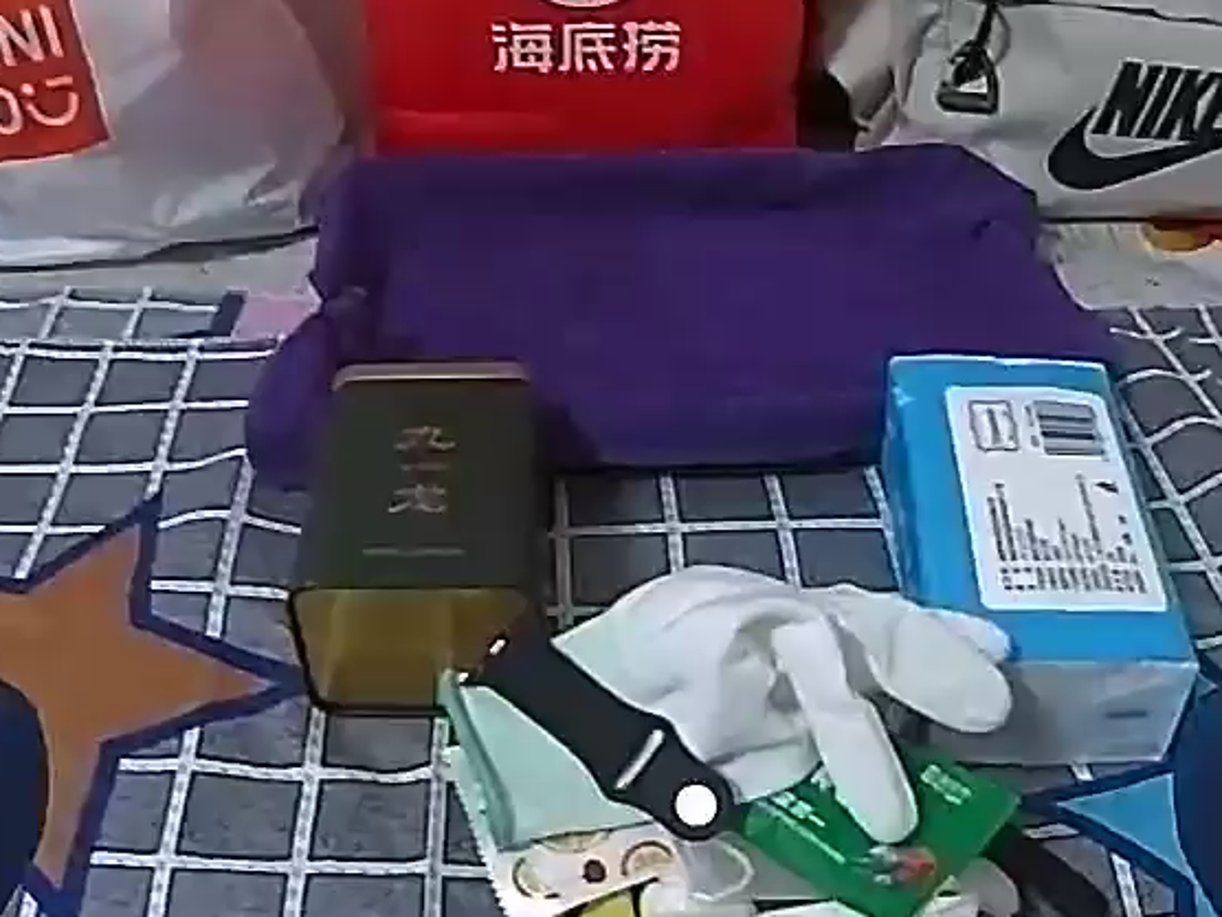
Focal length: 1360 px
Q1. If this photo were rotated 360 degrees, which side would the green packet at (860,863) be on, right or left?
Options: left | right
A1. right

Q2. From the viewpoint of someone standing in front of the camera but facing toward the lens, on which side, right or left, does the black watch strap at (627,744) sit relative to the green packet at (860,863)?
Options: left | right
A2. right

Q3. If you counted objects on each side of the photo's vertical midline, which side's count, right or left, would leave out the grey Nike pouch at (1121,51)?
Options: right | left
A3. left

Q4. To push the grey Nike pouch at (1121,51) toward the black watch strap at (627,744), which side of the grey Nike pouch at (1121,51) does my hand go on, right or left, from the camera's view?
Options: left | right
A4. right

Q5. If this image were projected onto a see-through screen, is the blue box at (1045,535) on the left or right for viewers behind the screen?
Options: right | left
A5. left

